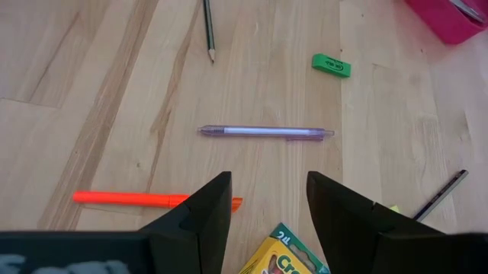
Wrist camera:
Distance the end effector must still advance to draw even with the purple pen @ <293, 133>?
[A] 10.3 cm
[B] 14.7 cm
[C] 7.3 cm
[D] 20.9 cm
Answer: B
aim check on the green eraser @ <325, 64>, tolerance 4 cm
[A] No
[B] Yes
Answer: A
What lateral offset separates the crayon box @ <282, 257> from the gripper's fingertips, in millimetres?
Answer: 19 mm right
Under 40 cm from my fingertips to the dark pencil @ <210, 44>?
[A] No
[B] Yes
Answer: B
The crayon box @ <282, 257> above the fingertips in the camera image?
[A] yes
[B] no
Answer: B
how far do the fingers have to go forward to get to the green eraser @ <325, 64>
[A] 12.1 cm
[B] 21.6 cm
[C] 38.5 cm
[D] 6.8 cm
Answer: B
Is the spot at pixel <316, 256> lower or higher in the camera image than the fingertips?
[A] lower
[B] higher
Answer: A
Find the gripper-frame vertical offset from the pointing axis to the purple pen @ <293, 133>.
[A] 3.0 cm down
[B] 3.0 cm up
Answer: A
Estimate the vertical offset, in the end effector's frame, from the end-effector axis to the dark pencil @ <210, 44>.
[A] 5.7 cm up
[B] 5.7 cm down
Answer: A
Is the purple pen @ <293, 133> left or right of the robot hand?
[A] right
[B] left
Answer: A
